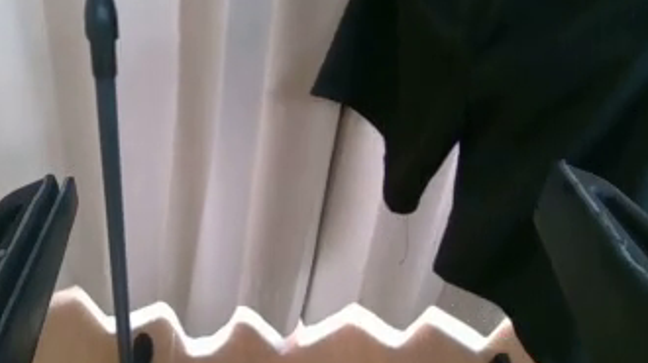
the spot at (487, 155) z-depth (inches):
28.7
viewer distance to the spot at (364, 362) (inches):
55.6
range to the spot at (291, 118) (inches):
44.1
